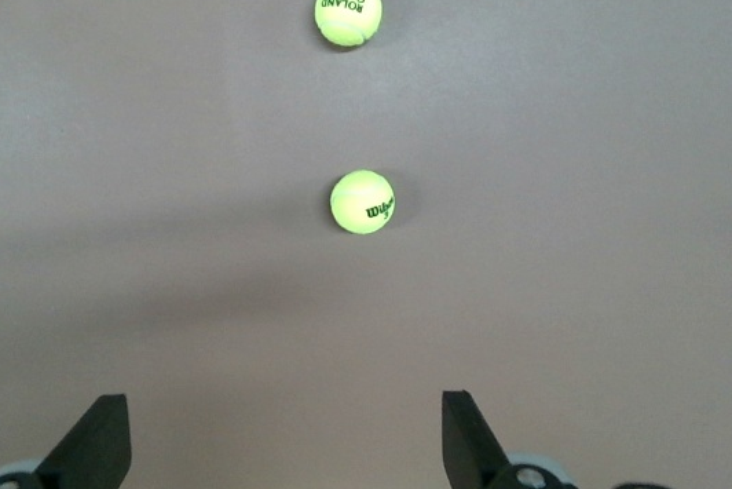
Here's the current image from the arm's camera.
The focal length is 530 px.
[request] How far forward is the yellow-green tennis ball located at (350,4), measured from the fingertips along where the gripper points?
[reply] Something like 37.6 centimeters.
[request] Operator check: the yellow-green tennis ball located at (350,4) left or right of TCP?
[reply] Right, I think.
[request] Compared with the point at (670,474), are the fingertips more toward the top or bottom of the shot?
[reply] The fingertips are nearer the top of the shot than the point at (670,474).
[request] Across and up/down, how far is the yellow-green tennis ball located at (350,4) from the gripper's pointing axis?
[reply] It's 4.2 centimeters to the right and 21.3 centimeters up.
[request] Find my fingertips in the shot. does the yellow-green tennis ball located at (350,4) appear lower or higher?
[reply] The yellow-green tennis ball located at (350,4) is higher in the shot.
